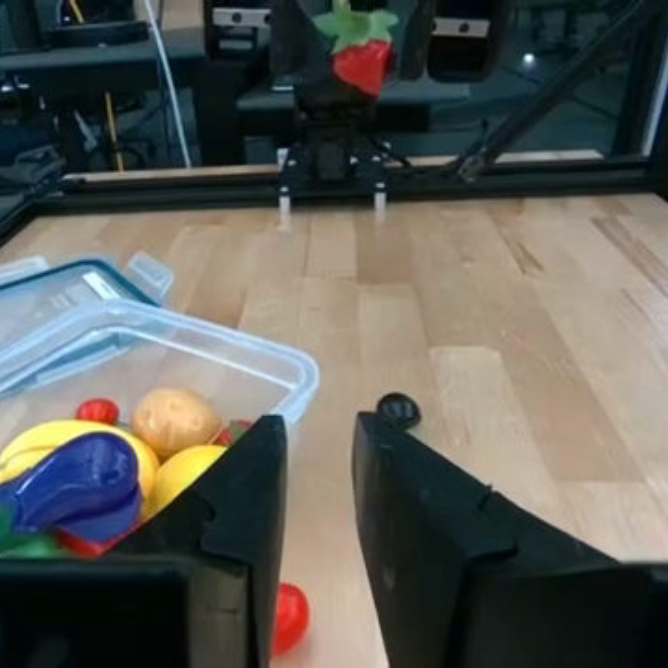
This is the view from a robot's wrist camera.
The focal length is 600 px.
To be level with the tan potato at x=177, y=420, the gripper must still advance 19 centimetres.
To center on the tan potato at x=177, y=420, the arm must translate left.
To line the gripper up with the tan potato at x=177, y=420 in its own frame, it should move 6 centimetres to the left and 9 centimetres down.
